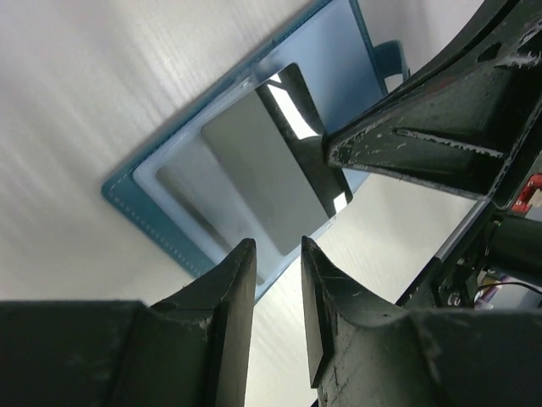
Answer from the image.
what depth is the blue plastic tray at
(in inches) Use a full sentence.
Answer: The range from the camera to the blue plastic tray is 7.2 in.
